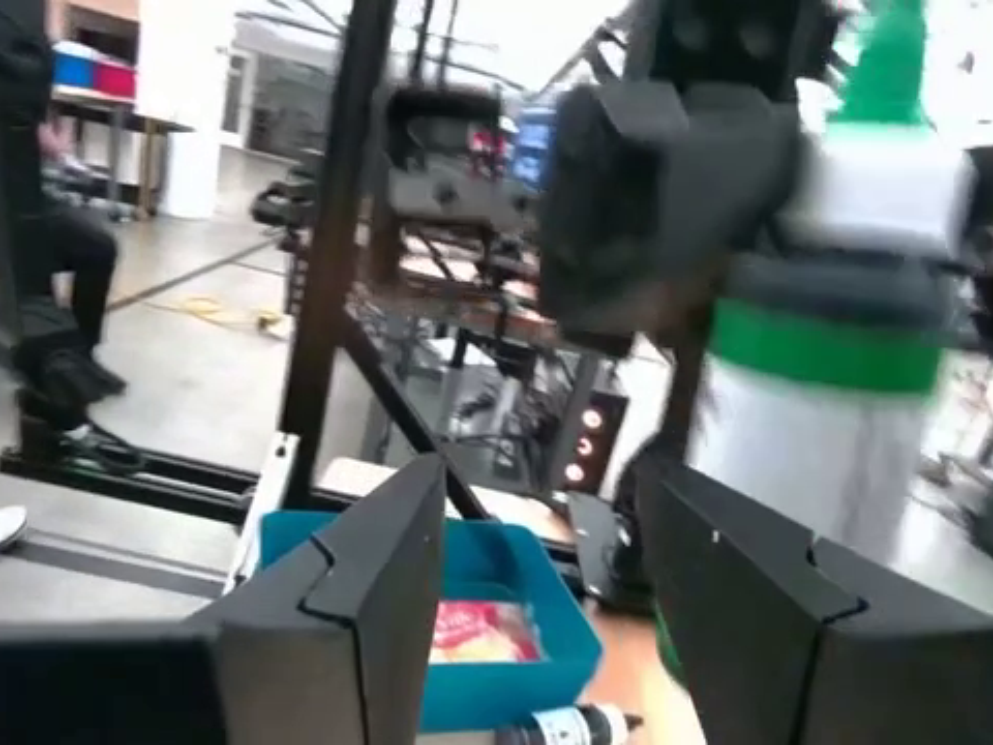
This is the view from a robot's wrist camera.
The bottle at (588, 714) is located 17.6 in from the end effector's fingertips.
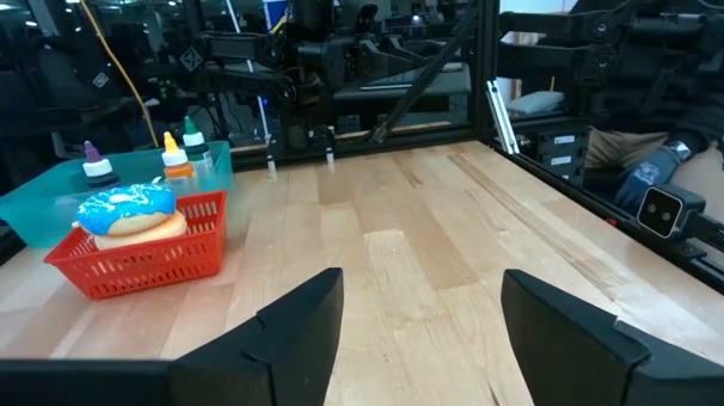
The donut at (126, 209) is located 14.1 in from the end effector's fingertips.
